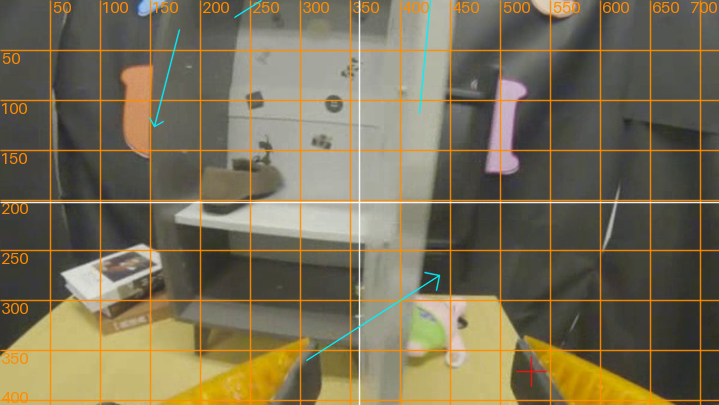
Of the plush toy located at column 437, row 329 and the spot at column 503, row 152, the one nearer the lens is the plush toy located at column 437, row 329.
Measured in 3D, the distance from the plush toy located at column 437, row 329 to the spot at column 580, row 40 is 47.1 cm.
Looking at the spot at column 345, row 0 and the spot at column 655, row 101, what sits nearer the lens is the spot at column 345, row 0.
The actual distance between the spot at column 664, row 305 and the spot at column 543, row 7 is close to 50.0 cm.
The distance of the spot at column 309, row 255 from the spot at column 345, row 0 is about 30.3 cm.
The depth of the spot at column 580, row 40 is 42.8 cm.
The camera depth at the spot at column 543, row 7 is 41.8 cm.
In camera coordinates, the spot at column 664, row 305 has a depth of 38.0 cm.
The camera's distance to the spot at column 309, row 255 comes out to 41.9 cm.
